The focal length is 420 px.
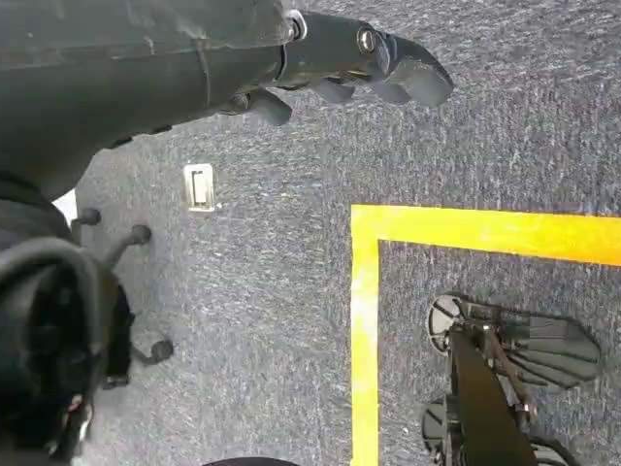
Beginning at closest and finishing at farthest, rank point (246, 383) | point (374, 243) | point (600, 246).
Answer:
point (600, 246), point (374, 243), point (246, 383)

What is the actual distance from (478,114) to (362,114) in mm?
194

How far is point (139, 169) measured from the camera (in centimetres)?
115.7

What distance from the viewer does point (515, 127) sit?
519 millimetres

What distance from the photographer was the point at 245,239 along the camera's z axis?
906 millimetres

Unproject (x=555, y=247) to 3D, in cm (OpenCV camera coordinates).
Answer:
(31.3, 1.8, 50.1)

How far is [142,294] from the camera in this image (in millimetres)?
1220

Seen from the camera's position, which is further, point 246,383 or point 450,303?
point 246,383

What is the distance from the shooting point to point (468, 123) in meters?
0.561

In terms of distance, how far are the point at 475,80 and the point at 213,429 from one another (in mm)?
1005

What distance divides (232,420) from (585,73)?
0.997 meters

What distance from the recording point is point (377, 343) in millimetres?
711

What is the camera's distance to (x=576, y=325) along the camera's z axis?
48.8 centimetres

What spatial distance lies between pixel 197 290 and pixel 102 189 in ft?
1.668

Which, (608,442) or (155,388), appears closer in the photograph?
(608,442)

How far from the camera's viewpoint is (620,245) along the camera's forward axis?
454mm

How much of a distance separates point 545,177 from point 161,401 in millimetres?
1168

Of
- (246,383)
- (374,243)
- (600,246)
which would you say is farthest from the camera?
(246,383)

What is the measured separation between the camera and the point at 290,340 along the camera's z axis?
0.853 meters

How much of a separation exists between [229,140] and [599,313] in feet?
2.426

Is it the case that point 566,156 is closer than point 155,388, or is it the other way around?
point 566,156

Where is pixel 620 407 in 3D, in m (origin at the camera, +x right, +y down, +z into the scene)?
(0.384, 0.217, 0.474)

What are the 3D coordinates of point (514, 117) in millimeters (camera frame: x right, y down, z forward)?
(266, -150, 517)
